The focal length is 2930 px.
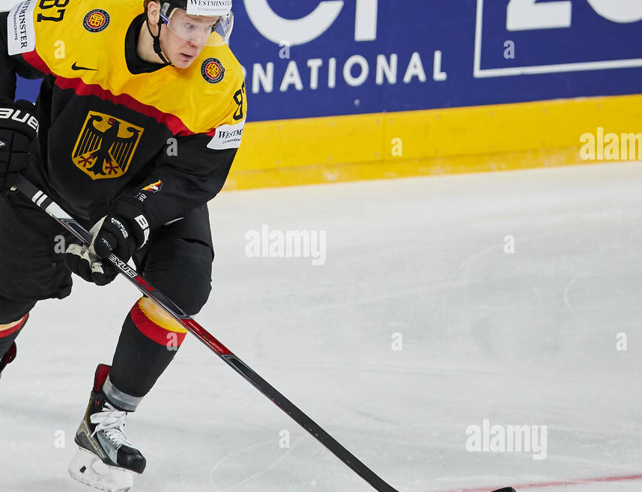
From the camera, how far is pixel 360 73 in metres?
12.7

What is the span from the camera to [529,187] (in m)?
12.8

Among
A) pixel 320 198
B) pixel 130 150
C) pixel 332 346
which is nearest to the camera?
pixel 130 150

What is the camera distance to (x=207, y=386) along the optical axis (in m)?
8.34

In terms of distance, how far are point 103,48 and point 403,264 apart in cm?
392

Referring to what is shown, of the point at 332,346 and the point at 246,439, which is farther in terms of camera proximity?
the point at 332,346

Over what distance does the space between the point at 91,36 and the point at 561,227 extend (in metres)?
4.98

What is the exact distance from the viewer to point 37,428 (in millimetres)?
7596

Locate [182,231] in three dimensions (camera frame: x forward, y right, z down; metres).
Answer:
(7.09, -0.34, -0.03)

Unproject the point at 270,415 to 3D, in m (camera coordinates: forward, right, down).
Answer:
(7.94, -0.14, 0.46)

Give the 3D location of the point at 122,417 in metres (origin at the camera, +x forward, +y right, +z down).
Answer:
(7.10, -0.48, 0.42)

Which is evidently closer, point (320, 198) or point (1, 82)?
point (1, 82)

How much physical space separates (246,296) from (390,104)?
3205mm

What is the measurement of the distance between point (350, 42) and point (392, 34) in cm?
25

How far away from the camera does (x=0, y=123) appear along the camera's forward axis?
267 inches

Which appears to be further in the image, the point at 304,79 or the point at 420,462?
the point at 304,79

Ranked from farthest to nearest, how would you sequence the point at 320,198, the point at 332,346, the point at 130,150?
the point at 320,198
the point at 332,346
the point at 130,150

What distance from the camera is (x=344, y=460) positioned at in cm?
646

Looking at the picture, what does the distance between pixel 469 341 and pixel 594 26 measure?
4578 mm

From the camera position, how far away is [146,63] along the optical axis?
6829 millimetres

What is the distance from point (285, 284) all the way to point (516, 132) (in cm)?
345

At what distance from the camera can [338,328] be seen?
938cm

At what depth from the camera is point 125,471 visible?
22.7ft
